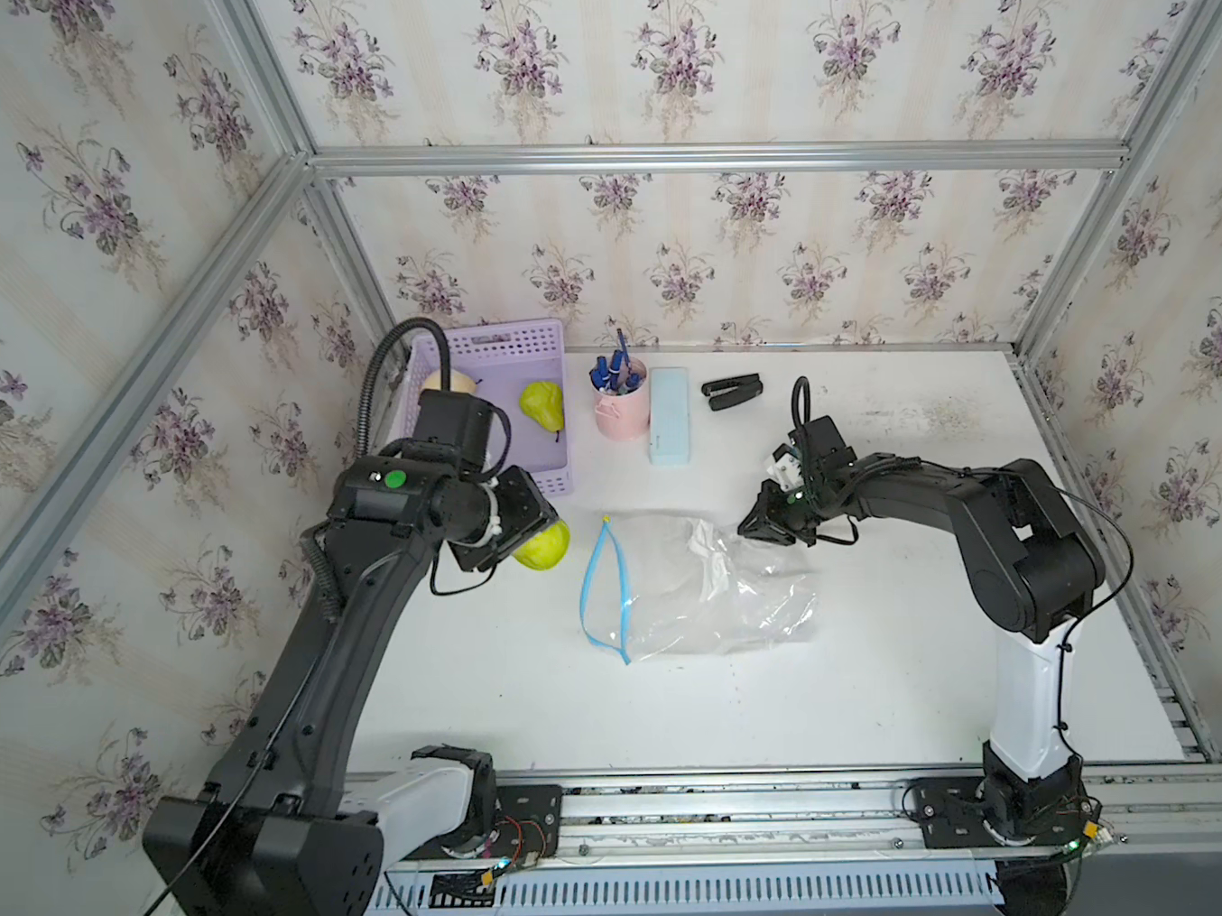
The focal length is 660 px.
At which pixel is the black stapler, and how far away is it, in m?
(733, 390), 1.139 m
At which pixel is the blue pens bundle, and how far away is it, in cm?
(617, 374), 107.6 cm
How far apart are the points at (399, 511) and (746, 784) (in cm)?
55.1
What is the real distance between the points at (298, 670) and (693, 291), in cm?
88.8
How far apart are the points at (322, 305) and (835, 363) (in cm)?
88.6
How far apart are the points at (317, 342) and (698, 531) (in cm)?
66.1
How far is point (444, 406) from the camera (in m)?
0.564
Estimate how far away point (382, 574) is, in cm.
45.4
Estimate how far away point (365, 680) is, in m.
0.443
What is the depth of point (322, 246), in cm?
103.0
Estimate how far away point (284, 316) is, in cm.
94.0
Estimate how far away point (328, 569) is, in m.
0.454
